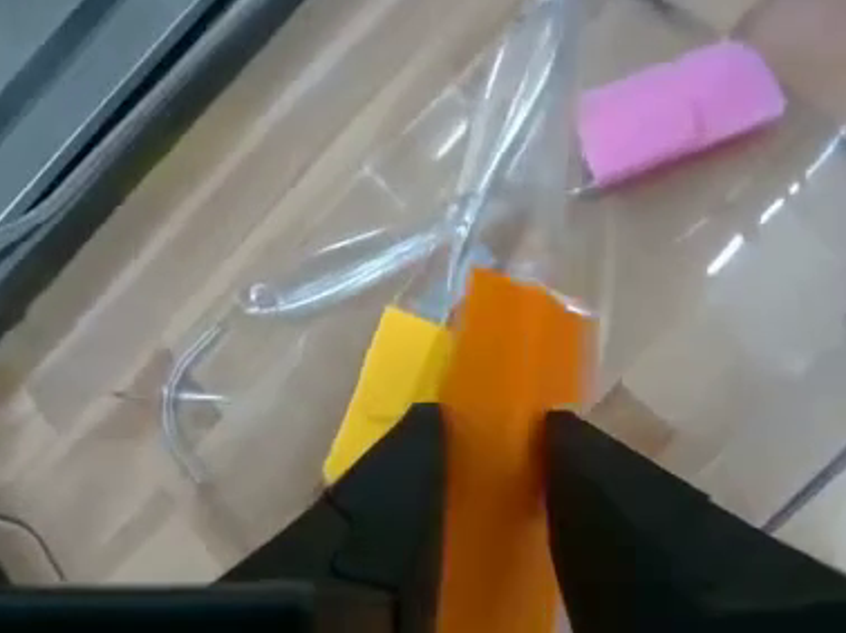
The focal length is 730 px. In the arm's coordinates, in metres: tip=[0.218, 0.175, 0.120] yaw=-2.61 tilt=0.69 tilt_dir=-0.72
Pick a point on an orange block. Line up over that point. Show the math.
Orange block: pixel (502, 461)
Spot straight below the gripper: (494, 441)
Gap right in the image ≈ 0.003 m
Gap up in the image ≈ -0.005 m
Image right, in the arm's axes = (cos(yaw), sin(yaw)) = (cos(-2.61), sin(-2.61)) = (-0.862, -0.507)
Image up, in the arm's axes = (-sin(yaw), cos(yaw)) = (0.507, -0.862)
Move = gap right × image right + gap up × image up = 0.003 × (-0.862, -0.507) + (-0.005) × (0.507, -0.862) = (-0.005, 0.003) m
Target = tip + move = (0.218, 0.175) + (-0.005, 0.003) = (0.213, 0.178) m
Length of the move = √((-0.005)² + 0.003²) = 0.006 m
Lined up before the move (within 0.02 m)? 0.006 < 0.02, so yes
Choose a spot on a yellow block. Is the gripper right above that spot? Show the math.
Yellow block: pixel (388, 383)
Spot straight below the gripper: (494, 441)
Gap right in the image ≈ -0.057 m
Gap up in the image ≈ 0.037 m
Image right, in the arm's axes = (cos(yaw), sin(yaw)) = (cos(-2.61), sin(-2.61)) = (-0.862, -0.507)
Image up, in the arm's axes = (-sin(yaw), cos(yaw)) = (0.507, -0.862)
Move = gap right × image right + gap up × image up = -0.057 × (-0.862, -0.507) + 0.037 × (0.507, -0.862) = (0.068, -0.003) m
Target = tip + move = (0.218, 0.175) + (0.068, -0.003) = (0.286, 0.172) m
Length of the move = √(0.068² + (-0.003)²) = 0.068 m
Lined up (within 0.02 m)? 0.068 ≥ 0.02, so no
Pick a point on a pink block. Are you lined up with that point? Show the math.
Pink block: pixel (677, 108)
Spot straight below the gripper: (494, 441)
Gap right in the image ≈ 0.045 m
Gap up in the image ≈ 0.123 m
Image right, in the arm's axes = (cos(yaw), sin(yaw)) = (cos(-2.61), sin(-2.61)) = (-0.862, -0.507)
Image up, in the arm's axes = (-sin(yaw), cos(yaw)) = (0.507, -0.862)
Move = gap right × image right + gap up × image up = 0.045 × (-0.862, -0.507) + 0.123 × (0.507, -0.862) = (0.024, -0.129) m
Target = tip + move = (0.218, 0.175) + (0.024, -0.129) = (0.242, 0.046) m
Length of the move = √(0.024² + (-0.129)²) = 0.131 m
Lined up (within 0.02 m)? 0.131 ≥ 0.02, so no
